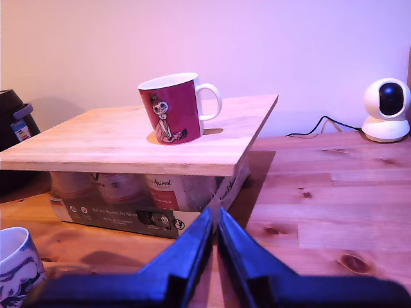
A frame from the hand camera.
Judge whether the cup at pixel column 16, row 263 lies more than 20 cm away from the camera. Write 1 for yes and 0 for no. 1
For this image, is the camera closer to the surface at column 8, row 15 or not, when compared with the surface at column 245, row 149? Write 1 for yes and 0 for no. 0
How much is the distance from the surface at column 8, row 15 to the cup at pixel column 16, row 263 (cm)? 72.8
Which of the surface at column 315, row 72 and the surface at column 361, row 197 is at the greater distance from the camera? surface at column 315, row 72
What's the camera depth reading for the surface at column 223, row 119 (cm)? 47.3
